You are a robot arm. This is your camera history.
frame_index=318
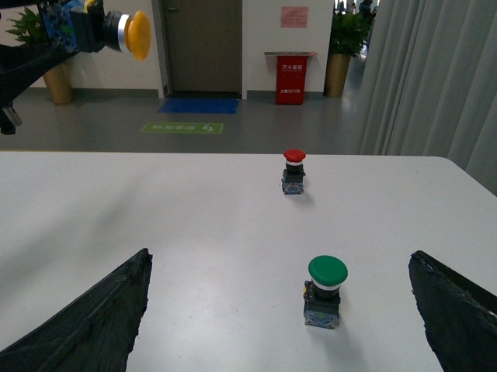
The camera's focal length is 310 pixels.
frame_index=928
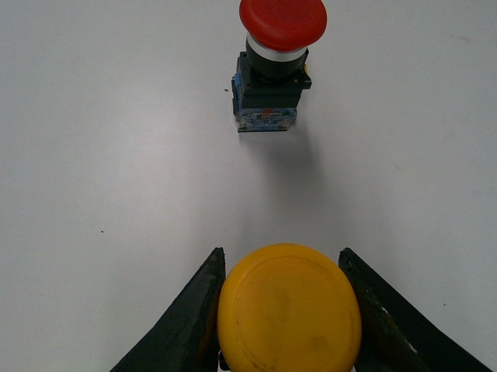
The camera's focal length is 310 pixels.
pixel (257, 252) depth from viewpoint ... 8.5cm.
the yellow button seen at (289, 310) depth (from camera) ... 7.5cm.
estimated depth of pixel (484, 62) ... 23.5cm.
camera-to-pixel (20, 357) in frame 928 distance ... 13.8cm.
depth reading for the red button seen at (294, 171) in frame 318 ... 53.5cm.
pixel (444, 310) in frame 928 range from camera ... 16.6cm.
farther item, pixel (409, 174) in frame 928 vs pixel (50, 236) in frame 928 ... Pixel (409, 174) in frame 928.
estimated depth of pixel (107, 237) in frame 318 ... 45.7cm.
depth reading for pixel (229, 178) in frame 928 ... 17.8cm.
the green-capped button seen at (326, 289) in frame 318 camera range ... 29.2cm.
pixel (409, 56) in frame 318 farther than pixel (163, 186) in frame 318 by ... 75.9cm.
